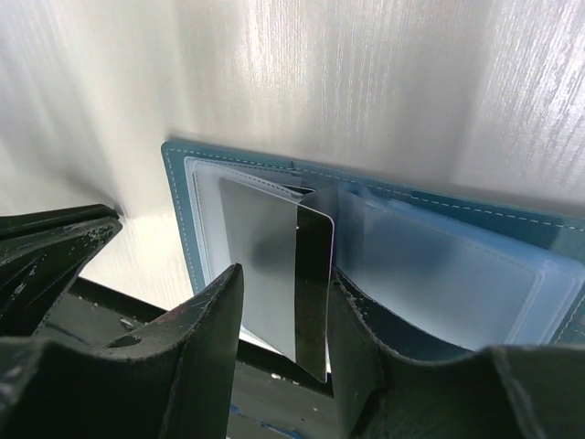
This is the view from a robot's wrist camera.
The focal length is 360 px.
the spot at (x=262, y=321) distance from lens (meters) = 0.167
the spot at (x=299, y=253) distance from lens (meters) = 0.131
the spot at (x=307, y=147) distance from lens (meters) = 0.124
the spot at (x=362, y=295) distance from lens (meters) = 0.107
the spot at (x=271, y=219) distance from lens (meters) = 0.133
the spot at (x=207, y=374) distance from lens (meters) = 0.078
